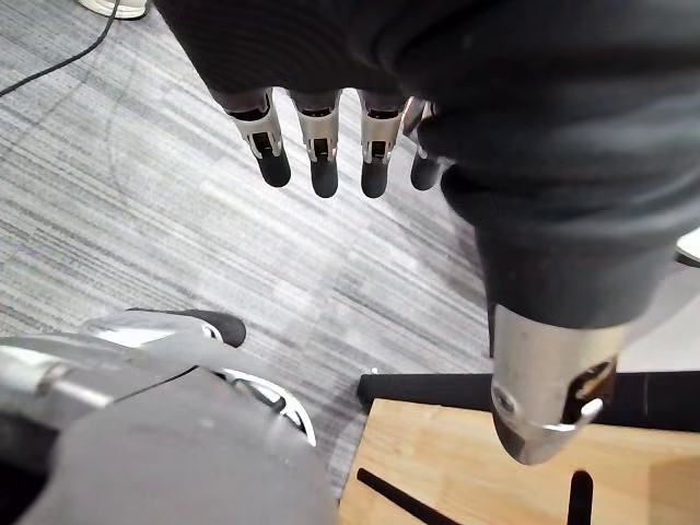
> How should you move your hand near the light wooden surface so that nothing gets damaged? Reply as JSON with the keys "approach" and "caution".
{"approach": "move slowly and keep the fingertips clear of the surface", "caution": "avoid scraping the wood or catching a metal fingertip on its dark edge"}
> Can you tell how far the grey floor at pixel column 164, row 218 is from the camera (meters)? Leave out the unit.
0.707
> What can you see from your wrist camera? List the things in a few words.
Robot fingers, striped carpet, wooden surface, grey robot parts, black cable
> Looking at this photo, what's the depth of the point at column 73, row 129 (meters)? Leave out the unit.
0.667
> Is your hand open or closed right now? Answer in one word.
Open
